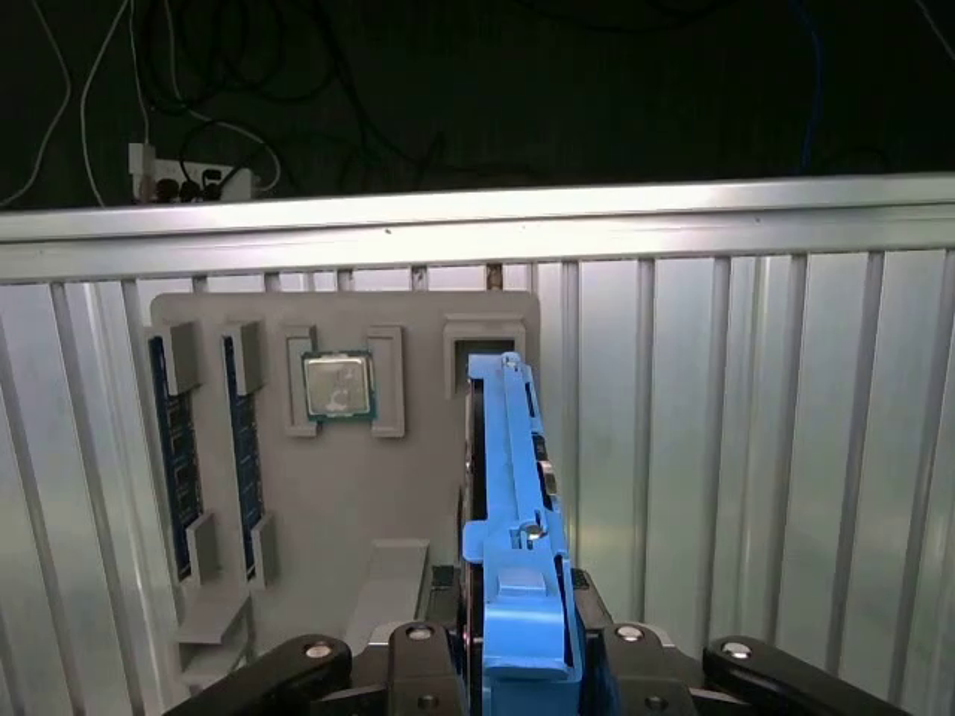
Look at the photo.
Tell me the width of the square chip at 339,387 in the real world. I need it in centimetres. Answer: 3.6 cm
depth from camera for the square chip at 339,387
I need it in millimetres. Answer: 306 mm
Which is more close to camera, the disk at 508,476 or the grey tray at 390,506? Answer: the disk
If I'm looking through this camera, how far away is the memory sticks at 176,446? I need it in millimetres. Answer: 310 mm
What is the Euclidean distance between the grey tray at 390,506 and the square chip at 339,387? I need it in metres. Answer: 0.076 m
